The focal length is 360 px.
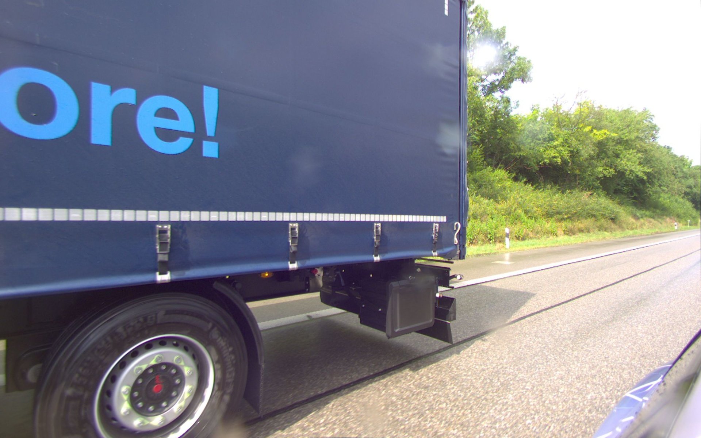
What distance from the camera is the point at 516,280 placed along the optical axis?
8.46 metres

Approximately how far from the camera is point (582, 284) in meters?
8.05

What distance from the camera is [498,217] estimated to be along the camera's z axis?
2366 centimetres

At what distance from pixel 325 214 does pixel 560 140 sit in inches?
1522

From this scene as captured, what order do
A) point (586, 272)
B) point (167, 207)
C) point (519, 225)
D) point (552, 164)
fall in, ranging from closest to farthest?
1. point (167, 207)
2. point (586, 272)
3. point (519, 225)
4. point (552, 164)

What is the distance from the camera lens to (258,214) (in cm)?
218

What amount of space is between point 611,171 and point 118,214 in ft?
173

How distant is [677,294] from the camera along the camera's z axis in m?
6.89

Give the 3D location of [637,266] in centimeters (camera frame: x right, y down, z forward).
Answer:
(880, 149, 1093)

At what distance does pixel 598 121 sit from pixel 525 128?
29.5ft

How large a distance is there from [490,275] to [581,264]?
4.27 m

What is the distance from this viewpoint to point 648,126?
184 feet

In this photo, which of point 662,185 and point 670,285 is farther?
point 662,185

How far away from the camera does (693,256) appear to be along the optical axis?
13955 mm

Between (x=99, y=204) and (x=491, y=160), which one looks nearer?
(x=99, y=204)

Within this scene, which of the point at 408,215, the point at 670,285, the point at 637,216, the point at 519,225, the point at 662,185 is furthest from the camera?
the point at 662,185

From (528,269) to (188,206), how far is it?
412 inches

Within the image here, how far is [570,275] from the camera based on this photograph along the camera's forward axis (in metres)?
9.10

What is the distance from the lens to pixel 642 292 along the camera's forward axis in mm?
7171

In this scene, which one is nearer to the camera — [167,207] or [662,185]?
[167,207]

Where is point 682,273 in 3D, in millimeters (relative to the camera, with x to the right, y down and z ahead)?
(8880, 1477, 9557)

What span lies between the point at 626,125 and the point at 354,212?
5959 cm

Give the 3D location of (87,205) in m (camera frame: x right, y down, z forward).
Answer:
(-1.15, -0.04, 1.61)
